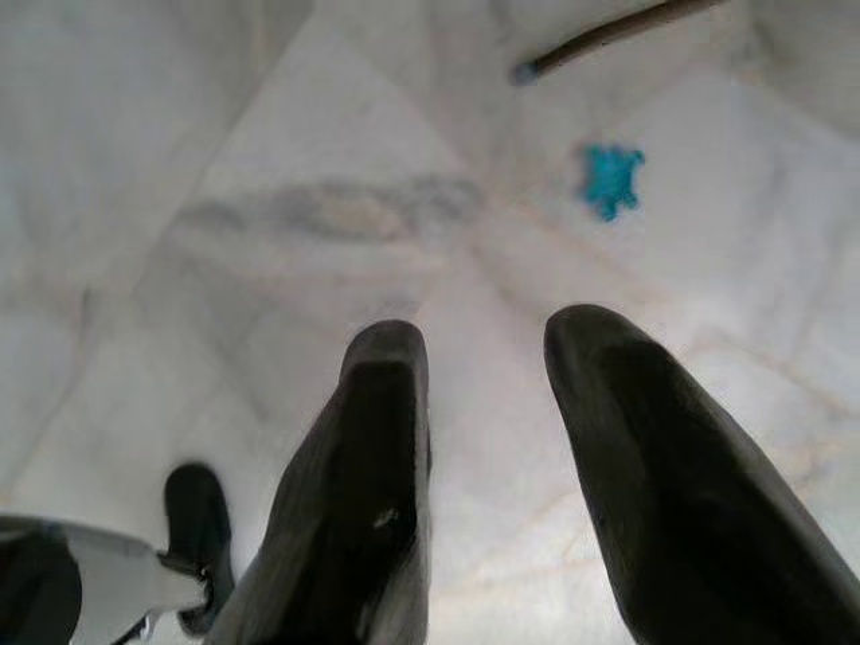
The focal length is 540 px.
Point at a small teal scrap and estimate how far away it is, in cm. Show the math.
Pixel: (610, 176)
Edges: (610, 221), (616, 146)
Apparent size = √((616 - 610)² + (221 - 146)²) = 75 px
Real size ≈ 9.1 cm
Depth = focal length × real size / apparent size = 540 × 9.1 / 75 = 65.5 cm
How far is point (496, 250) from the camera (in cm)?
65.5
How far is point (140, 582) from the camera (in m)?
0.427
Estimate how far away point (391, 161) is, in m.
0.666
